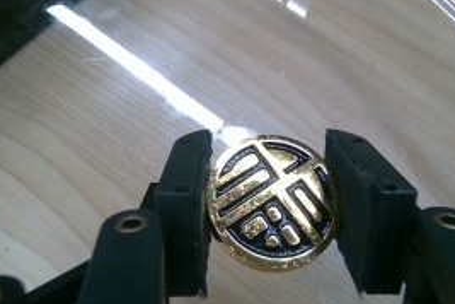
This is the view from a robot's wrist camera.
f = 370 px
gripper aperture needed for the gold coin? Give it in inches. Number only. 1.2
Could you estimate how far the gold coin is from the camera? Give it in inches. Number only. 3.6
